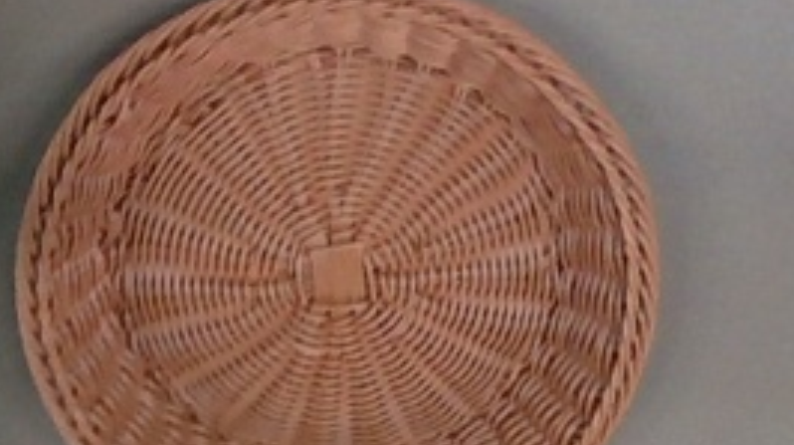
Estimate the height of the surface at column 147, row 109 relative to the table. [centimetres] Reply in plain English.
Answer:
Its height is 2.7 centimetres.
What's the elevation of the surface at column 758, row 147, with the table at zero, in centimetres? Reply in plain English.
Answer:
Its height is 0.0 centimetres.
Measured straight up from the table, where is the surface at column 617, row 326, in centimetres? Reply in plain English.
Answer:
Its height is 4.6 centimetres.
